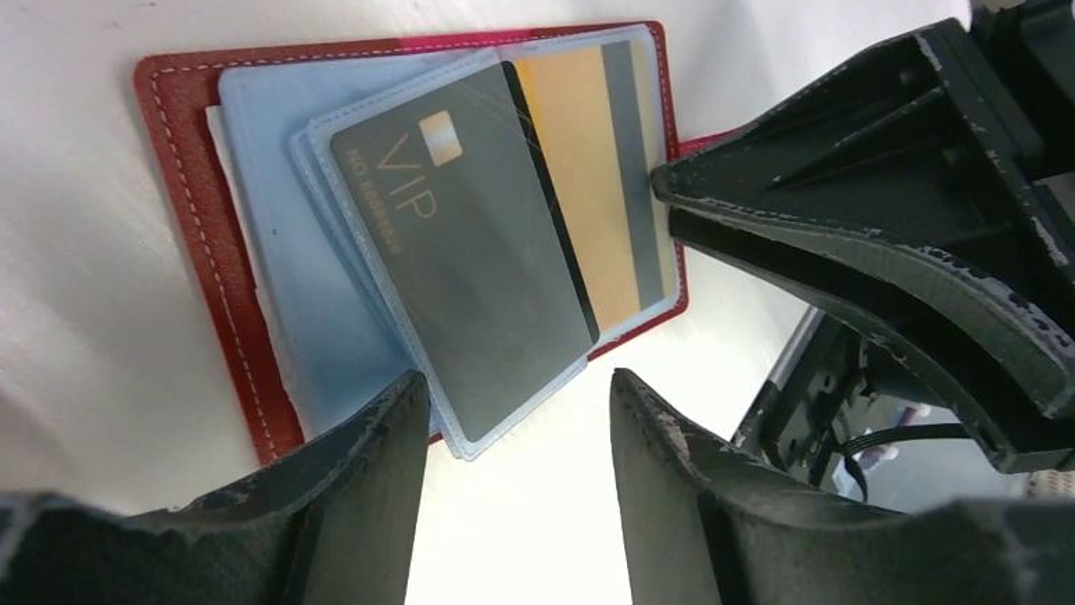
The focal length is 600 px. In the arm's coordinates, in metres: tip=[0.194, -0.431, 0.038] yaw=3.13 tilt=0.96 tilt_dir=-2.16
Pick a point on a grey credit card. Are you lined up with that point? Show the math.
Grey credit card: at (476, 268)
Where the gripper would land, going straight down: (480, 368)
Gap right in the picture ≈ -0.001 m
Gap up in the picture ≈ 0.027 m
Picture right, in the arm's axes = (cos(yaw), sin(yaw)) = (cos(3.13), sin(3.13)) = (-1.000, 0.012)
Picture up, in the arm's axes = (-sin(yaw), cos(yaw)) = (-0.012, -1.000)
Move = gap right * picture right + gap up * picture up = -0.001 * (-1.000, 0.012) + 0.027 * (-0.012, -1.000) = (0.001, -0.027) m
Target = tip + move = (0.194, -0.431) + (0.001, -0.027) = (0.195, -0.458) m
Distance to move = sqrt(0.001^2 + (-0.027)^2) = 0.027 m
Lined up (within 0.02 m)? 0.027 >= 0.02, so no
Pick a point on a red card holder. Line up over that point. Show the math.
Red card holder: at (193, 236)
Where the gripper would land, going straight down: (480, 368)
Gap right in the picture ≈ -0.065 m
Gap up in the picture ≈ 0.037 m
Picture right, in the arm's axes = (cos(yaw), sin(yaw)) = (cos(3.13), sin(3.13)) = (-1.000, 0.012)
Picture up, in the arm's axes = (-sin(yaw), cos(yaw)) = (-0.012, -1.000)
Move = gap right * picture right + gap up * picture up = -0.065 * (-1.000, 0.012) + 0.037 * (-0.012, -1.000) = (0.065, -0.038) m
Target = tip + move = (0.194, -0.431) + (0.065, -0.038) = (0.259, -0.469) m
Distance to move = sqrt(0.065^2 + (-0.038)^2) = 0.075 m
Lined up already (within 0.02 m)? 0.075 >= 0.02, so no
